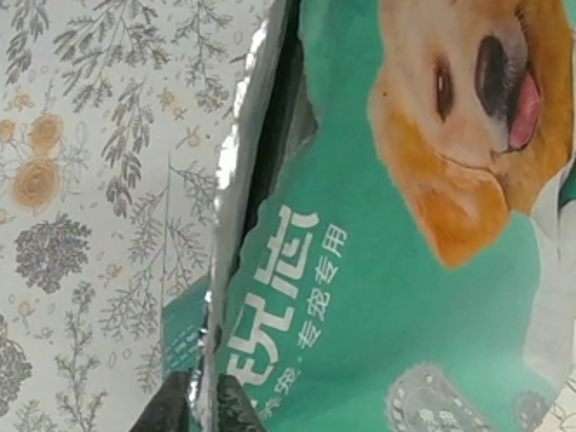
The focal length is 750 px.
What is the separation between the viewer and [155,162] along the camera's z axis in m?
0.534

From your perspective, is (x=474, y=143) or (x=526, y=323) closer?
(x=474, y=143)

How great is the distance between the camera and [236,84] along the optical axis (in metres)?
0.541

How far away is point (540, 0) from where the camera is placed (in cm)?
23.4

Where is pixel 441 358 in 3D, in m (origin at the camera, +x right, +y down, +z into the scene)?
(0.042, 0.040, 0.209)

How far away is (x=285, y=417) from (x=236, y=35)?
0.431 m

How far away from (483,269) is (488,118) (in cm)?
4.2

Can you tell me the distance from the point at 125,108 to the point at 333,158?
419mm

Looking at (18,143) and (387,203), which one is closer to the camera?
(387,203)

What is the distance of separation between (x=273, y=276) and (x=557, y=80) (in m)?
0.141

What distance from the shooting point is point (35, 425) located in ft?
1.587

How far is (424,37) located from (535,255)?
3.62 inches

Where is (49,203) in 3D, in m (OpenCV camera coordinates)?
(-0.178, -0.009, 0.544)

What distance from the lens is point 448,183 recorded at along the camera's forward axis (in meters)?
0.200

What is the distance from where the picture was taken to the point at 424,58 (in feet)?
0.622

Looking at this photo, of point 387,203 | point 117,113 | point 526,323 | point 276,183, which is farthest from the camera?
point 117,113

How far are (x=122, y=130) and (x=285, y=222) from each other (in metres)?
0.421

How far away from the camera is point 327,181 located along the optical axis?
0.162 meters

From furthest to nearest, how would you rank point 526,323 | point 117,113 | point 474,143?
point 117,113, point 526,323, point 474,143

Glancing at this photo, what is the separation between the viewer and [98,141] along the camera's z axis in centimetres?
55.2

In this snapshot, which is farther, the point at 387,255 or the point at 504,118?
the point at 504,118

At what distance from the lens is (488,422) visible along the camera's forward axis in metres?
0.222

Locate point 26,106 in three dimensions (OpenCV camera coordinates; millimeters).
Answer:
(-206, -86, 580)
